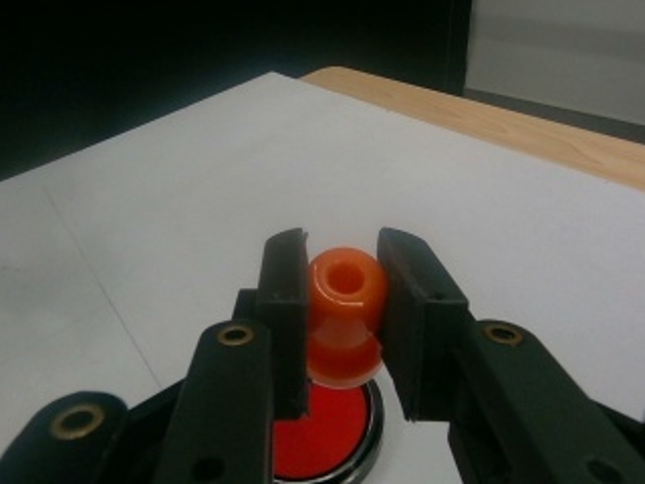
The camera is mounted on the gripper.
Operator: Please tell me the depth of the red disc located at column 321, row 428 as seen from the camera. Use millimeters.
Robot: about 176 millimeters
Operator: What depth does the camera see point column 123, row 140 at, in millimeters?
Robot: about 442 millimeters
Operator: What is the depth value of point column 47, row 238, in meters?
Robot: about 0.324 meters
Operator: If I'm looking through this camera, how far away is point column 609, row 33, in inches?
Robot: about 52.6 inches
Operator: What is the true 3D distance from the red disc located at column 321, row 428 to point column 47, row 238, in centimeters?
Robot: about 26.9 centimeters
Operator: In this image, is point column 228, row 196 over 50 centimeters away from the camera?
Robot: no
